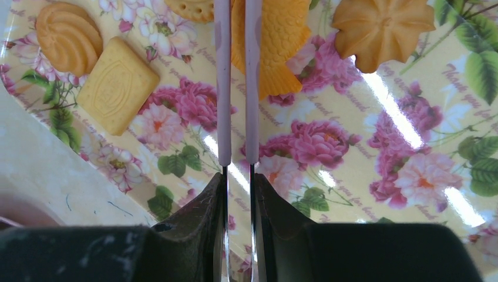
Query: the small yellow square biscuit at (121, 82), width
Give it in inches.
Result: Approx. 1.4 in
Query: How far off is the small yellow square biscuit at (121, 82) from whoever took this picture? Give it in inches.
Result: Approx. 5.9 in
